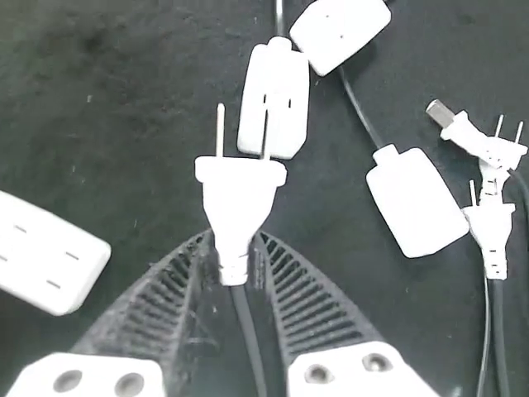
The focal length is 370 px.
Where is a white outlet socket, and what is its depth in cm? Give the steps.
Pixel: (273, 98)
Edges: (243, 94), (308, 100)
Span in the image = √((308 − 243)² + (100 − 94)²) = 65 px
Actual span ≈ 3.1 cm
Distance = focal length × actual span ÷ span in the image = 370 × 3.1 ÷ 65 = 17.6 cm
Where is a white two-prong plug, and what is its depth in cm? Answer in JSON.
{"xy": [239, 194], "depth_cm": 11.2}
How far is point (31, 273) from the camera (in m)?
0.144
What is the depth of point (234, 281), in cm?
11.9
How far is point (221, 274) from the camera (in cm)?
11.8
